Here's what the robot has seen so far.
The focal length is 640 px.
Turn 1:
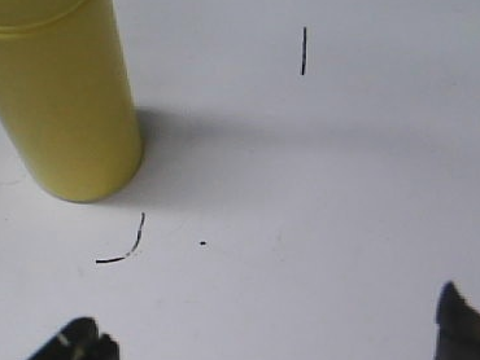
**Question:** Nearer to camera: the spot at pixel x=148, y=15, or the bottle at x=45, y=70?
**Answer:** Depth-wise, of the spot at pixel x=148, y=15 and the bottle at x=45, y=70, the nearer is the bottle at x=45, y=70.

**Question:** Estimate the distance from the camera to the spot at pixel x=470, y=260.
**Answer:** The spot at pixel x=470, y=260 sits 13.7 inches from the camera.

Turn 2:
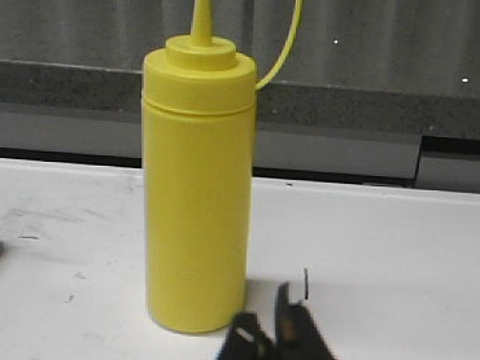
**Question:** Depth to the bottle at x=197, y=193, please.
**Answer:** The camera is separated from the bottle at x=197, y=193 by 13.8 inches.

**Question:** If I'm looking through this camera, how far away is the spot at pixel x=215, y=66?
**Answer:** The estimated depth of the spot at pixel x=215, y=66 from the camera is 13.0 inches.

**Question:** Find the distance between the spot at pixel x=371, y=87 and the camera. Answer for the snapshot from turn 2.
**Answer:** The spot at pixel x=371, y=87 lies at roughly 22.1 inches from the camera.

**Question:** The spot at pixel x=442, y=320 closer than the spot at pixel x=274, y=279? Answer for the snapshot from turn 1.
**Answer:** Yes

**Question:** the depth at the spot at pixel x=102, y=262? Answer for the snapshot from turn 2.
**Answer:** The spot at pixel x=102, y=262 lies at roughly 18.3 inches from the camera.

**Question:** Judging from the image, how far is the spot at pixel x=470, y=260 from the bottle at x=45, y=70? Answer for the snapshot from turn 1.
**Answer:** From the spot at pixel x=470, y=260 to the bottle at x=45, y=70 it is 9.5 inches.

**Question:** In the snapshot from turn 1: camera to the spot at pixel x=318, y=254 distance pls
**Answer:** The estimated depth of the spot at pixel x=318, y=254 from the camera is 13.7 inches.

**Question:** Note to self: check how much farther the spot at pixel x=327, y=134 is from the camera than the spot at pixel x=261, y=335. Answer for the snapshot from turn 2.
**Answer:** Along the viewing axis, the spot at pixel x=327, y=134 lies beyond the spot at pixel x=261, y=335 by 19.0 inches.

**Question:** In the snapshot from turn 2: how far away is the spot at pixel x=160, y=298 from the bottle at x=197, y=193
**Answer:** The bottle at x=197, y=193 and the spot at pixel x=160, y=298 are 3.2 inches apart.

